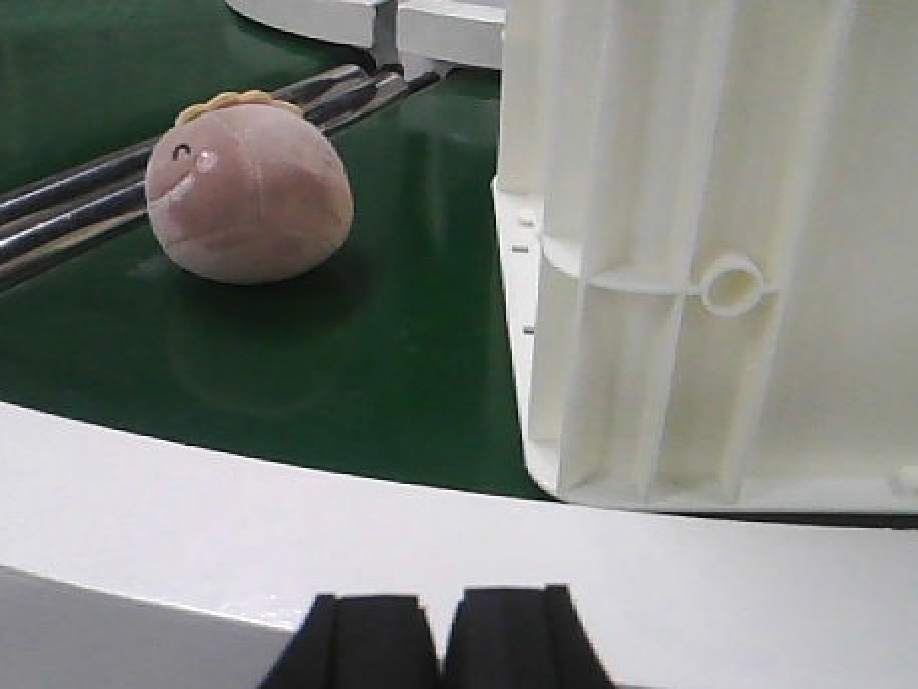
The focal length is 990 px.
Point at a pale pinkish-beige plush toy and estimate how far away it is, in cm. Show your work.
Position in the image: (246, 183)
Endpoints: (147, 208), (344, 168)
Apparent span = √((344 − 147)² + (208 − 168)²) = 201 px
Actual span ≈ 8.6 cm
Distance = focal length × actual span ÷ apparent span = 990 × 8.6 ÷ 201 = 42.4 cm
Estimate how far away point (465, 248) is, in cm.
47.3
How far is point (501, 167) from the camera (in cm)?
51.1
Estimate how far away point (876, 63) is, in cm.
21.9
